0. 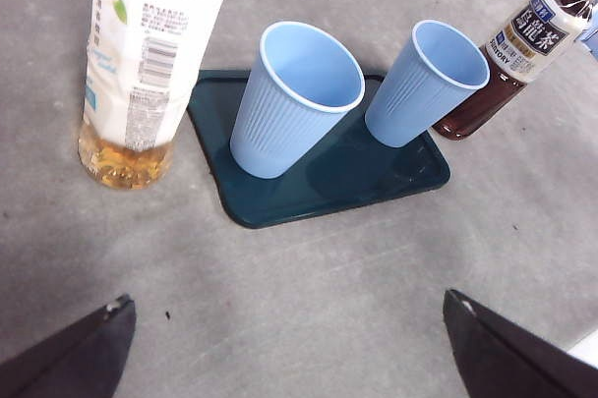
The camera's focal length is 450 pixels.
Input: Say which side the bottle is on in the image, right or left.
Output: right
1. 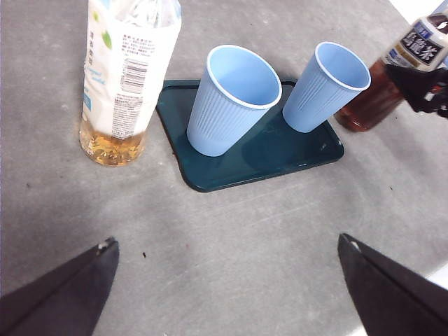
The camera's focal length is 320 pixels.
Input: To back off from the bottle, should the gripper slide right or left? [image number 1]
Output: right
